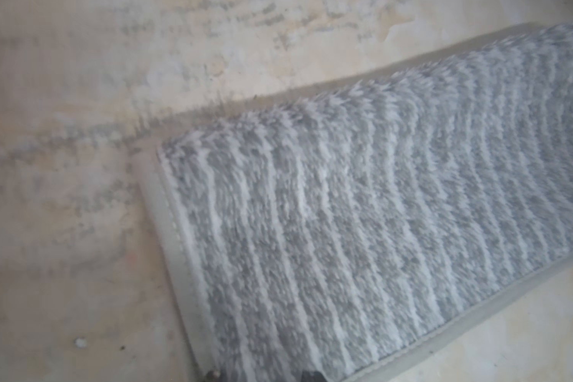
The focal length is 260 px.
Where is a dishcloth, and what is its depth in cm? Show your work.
Position in the image: (377, 227)
Edge pixels: (365, 84), (447, 344)
Span in the image = sqrt((447 - 365)^2 + (344 - 84)^2) = 273 px
Actual span: about 12.1 cm
Distance from the camera = focal length * actual span / span in the image = 260 * 12.1 / 273 = 11.5 cm
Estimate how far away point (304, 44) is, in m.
0.119
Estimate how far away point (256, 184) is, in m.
0.104
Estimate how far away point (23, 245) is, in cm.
8.8
